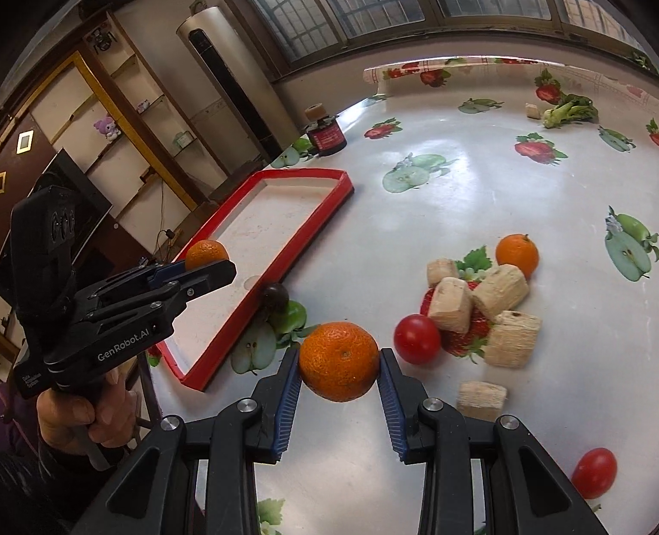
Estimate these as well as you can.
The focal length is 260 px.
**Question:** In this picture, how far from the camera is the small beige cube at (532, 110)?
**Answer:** About 0.271 m.

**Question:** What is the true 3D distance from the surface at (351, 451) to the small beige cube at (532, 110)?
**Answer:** Around 0.504 m.

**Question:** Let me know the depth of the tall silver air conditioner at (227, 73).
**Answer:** I'd estimate 1.386 m.

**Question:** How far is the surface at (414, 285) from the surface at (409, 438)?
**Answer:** Estimated: 0.153 m.

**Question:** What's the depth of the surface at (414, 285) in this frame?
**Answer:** It's about 0.203 m away.

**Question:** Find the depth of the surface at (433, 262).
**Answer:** That's 0.184 m.

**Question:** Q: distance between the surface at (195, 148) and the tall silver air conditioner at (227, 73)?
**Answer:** Somewhere around 0.656 m.

